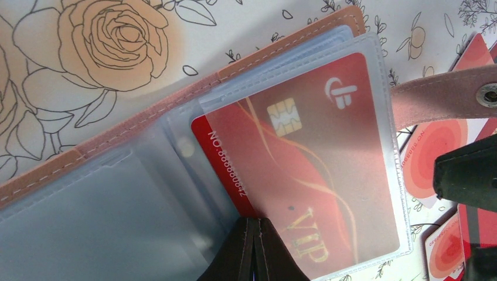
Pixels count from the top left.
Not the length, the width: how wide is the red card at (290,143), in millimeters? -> 53 mm
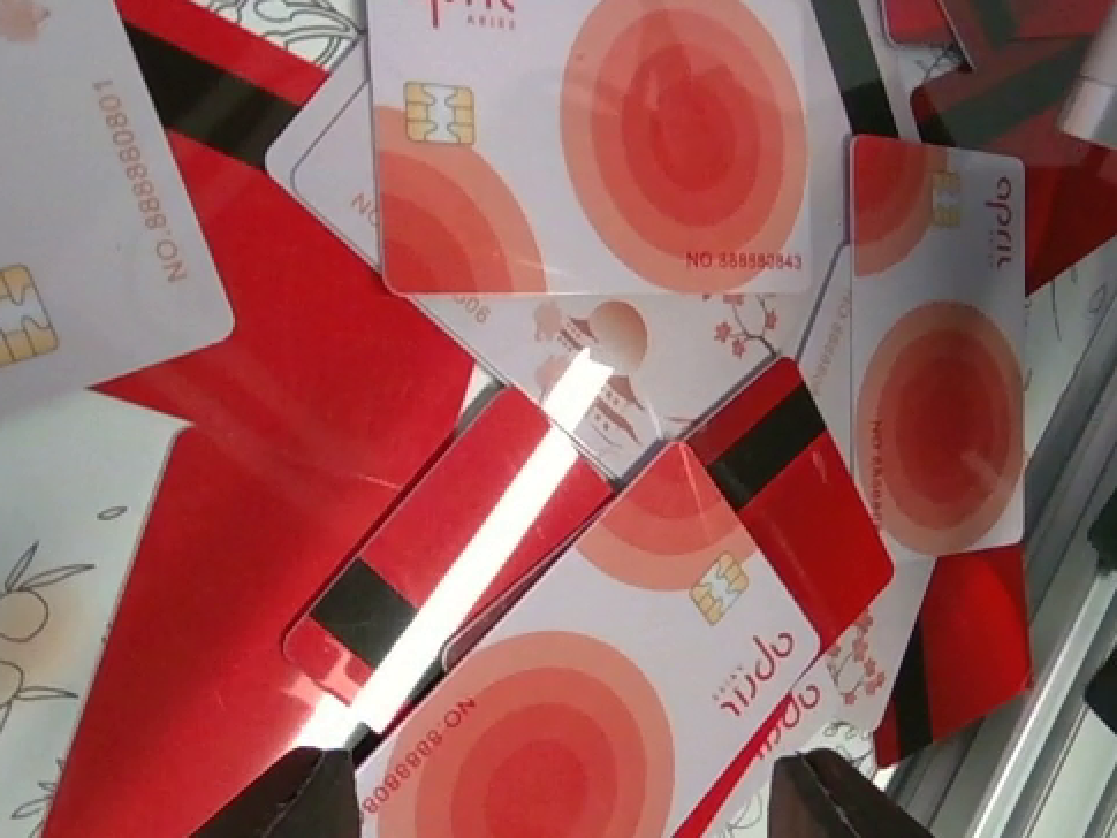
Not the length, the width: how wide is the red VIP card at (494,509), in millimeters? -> 21 mm
